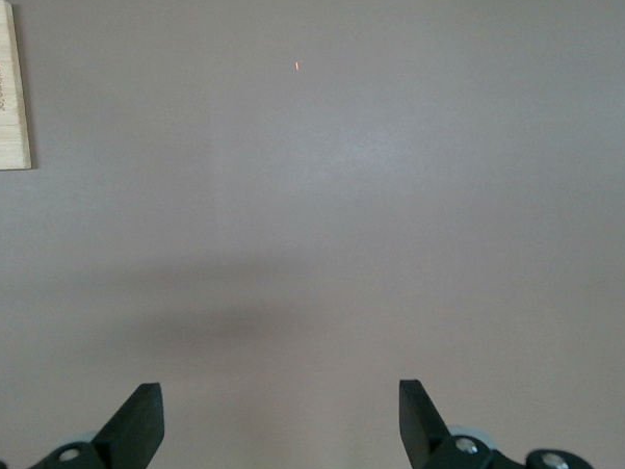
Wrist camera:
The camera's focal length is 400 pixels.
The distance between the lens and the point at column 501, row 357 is 682 mm.
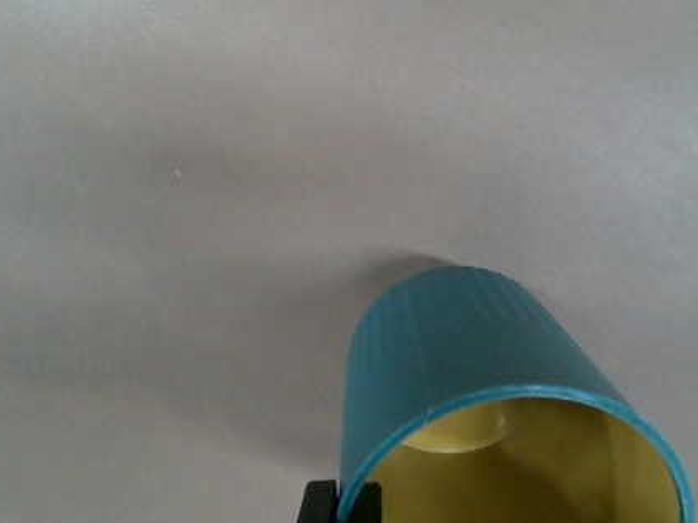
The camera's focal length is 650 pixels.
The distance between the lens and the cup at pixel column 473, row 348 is 155 mm.
